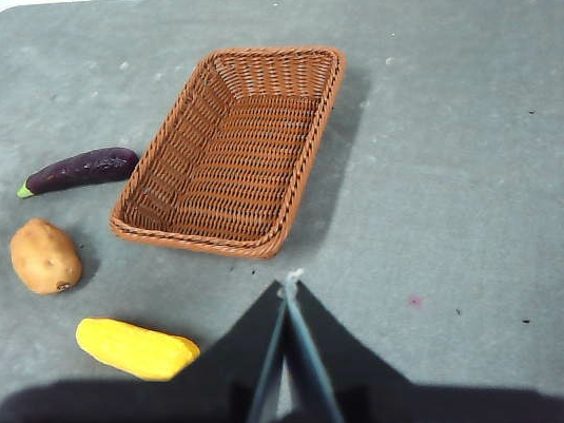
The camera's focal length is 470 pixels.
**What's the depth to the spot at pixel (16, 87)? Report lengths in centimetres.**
The camera is 78.7 cm from the spot at pixel (16, 87).

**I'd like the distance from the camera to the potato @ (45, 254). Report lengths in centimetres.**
Estimated at 49.2 cm.

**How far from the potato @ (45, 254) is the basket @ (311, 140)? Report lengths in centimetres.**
Approximately 29.3 cm.

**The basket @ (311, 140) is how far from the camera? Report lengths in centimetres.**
47.6 cm.

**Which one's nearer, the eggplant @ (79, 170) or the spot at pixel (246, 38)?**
The eggplant @ (79, 170) is nearer.

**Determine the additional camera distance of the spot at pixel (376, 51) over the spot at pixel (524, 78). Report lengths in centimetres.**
The gap is 9.3 cm.

